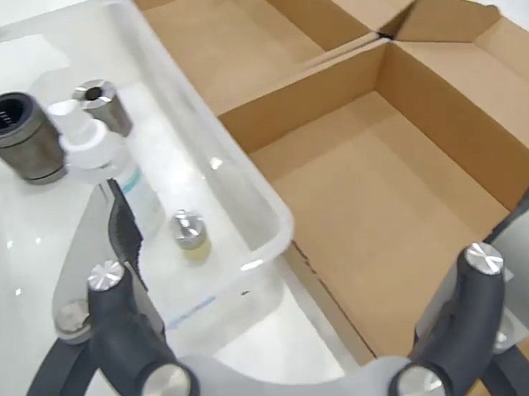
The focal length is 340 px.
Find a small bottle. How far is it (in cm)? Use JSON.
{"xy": [97, 156], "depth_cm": 21.0}
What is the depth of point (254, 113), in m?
0.313
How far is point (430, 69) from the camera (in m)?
0.340
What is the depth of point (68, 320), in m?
0.080
